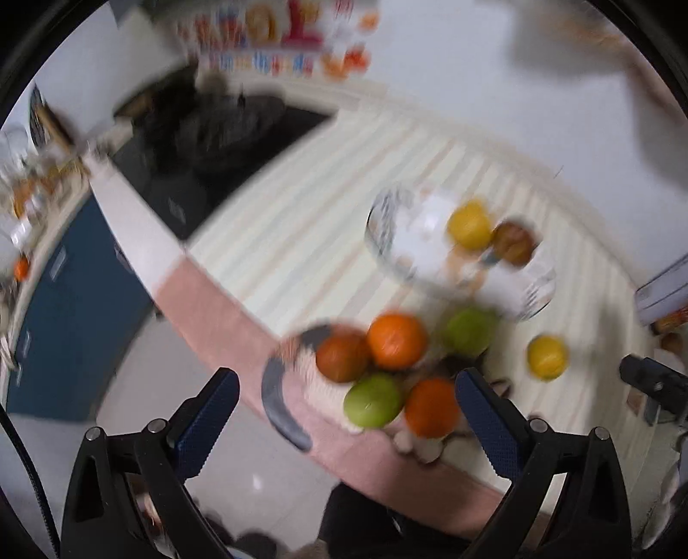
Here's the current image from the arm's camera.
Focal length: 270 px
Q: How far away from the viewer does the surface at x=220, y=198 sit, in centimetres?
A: Approximately 39.2 centimetres.
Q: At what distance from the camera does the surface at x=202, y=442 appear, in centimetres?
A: The surface at x=202, y=442 sits about 6.9 centimetres away.
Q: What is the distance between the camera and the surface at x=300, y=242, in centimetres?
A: I'd say 35.3 centimetres.
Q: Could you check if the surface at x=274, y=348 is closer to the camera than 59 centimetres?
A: Yes
